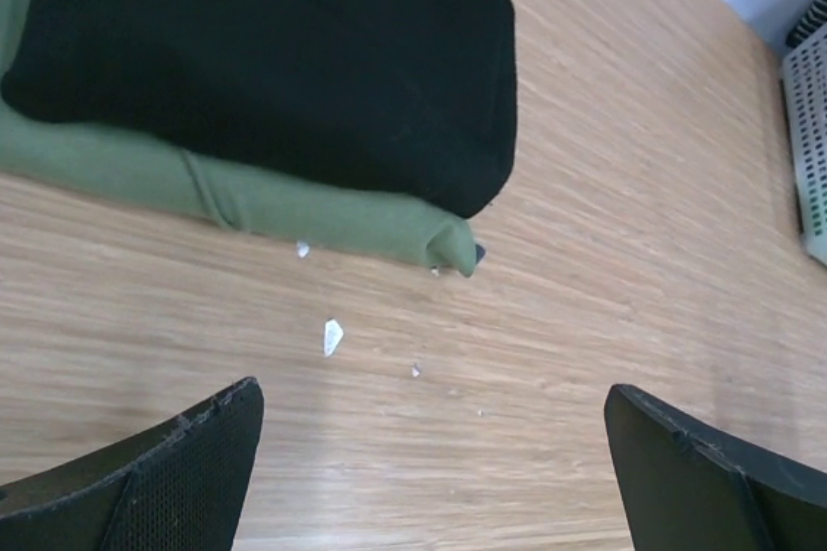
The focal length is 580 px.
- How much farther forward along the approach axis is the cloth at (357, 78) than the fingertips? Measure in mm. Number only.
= 125
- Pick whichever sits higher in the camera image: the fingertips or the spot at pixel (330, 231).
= the spot at pixel (330, 231)
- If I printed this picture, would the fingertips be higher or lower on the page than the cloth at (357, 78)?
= lower
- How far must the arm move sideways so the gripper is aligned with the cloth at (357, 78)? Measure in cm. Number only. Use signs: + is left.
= +3.1
